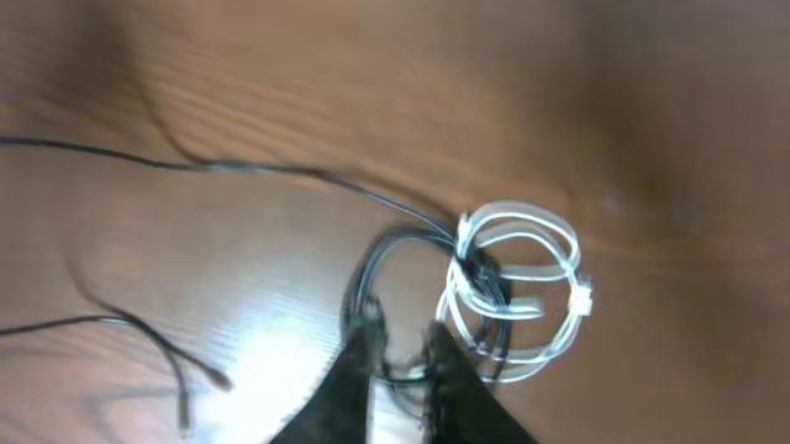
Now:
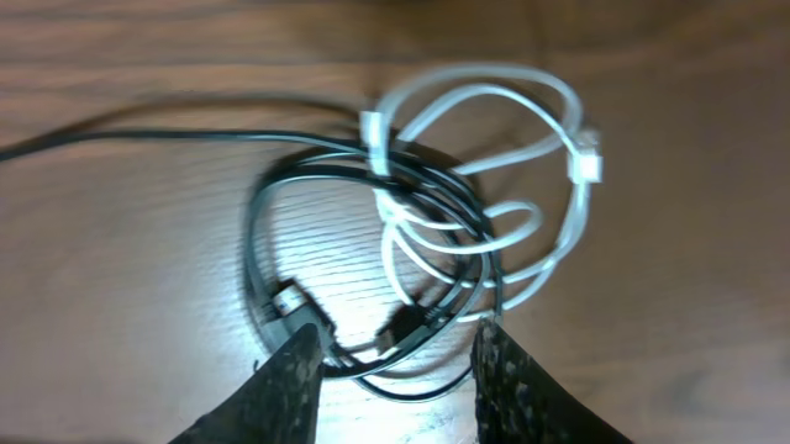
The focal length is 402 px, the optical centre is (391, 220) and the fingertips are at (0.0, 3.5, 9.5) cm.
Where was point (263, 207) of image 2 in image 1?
[383, 250]
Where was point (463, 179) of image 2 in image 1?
[503, 280]
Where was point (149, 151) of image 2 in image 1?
[338, 194]
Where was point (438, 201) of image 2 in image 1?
[486, 285]
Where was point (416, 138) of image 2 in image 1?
[484, 247]
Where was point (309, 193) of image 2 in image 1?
[413, 252]
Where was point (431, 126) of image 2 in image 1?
[495, 242]
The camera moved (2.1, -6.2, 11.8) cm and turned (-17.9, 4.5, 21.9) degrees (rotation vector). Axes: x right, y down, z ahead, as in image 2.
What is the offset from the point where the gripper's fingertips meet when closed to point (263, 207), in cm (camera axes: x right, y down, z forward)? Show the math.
In image 1: (383, 250)
Lens distortion: small
Corrected for the turn = (383, 250) rotated by (17.9, -4.5, -21.9) degrees = (339, 133)
Shift in x = 339 - 263 = 76 px
Pixels from centre = 339 - 391 = -52 px
Depth = (focal length * move right - pixels from centre * move ahead) / shift = (402 * 2.1 - (-52) * 11.8) / 76 = (844.2 - (-613.6)) / 76 = 1457.8 / 76 = 19.2 cm
Right of the camera = (x - centre x) * depth / focal length = (263 - 391) * 19.2 / 402 = -6.1 cm
Down from the camera = (y - centre y) * depth / focal length = (207 - 220) * 19.2 / 402 = -0.6 cm
Offset = (right, down, depth) - fingertips = (-6.1, -0.6, 19.2) - (0.0, 3.5, 9.5) = (-6.1, -4.1, 9.7) cm
Between the fingers? no
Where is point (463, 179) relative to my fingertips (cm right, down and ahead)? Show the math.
In image 1: (503, 280)
Lens distortion: small
Corrected for the turn = (503, 280) rotated by (17.9, -4.5, -21.9) degrees = (462, 116)
Shift in y = 116 - 179 = -63 px
Pixels from centre = 116 - 220 = -104 px
Depth = (focal length * move down - pixels from centre * move ahead) / shift = (402 * (-6.2) - (-104) * 11.8) / (-63) = (-2492.4 - (-1227.2)) / (-63) = -1265.2 / (-63) = 20.1 cm
Right of the camera = (x - centre x) * depth / focal length = (463 - 391) * 20.1 / 402 = 3.6 cm
Down from the camera = (y - centre y) * depth / focal length = (179 - 220) * 20.1 / 402 = -2.1 cm
Offset = (right, down, depth) - fingertips = (3.6, -2.1, 20.1) - (0.0, 3.5, 9.5) = (3.6, -5.6, 10.6) cm
Between the fingers? no
